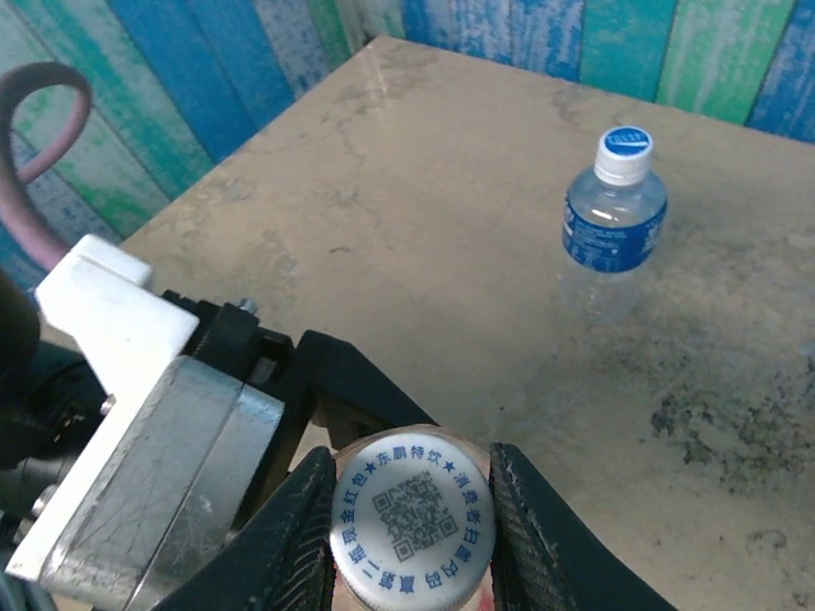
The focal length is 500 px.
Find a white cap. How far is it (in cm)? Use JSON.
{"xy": [411, 514], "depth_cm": 8.0}
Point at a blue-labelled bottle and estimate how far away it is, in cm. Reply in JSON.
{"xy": [615, 197], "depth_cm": 30.7}
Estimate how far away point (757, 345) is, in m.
0.365
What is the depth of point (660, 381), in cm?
36.7
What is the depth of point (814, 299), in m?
0.375
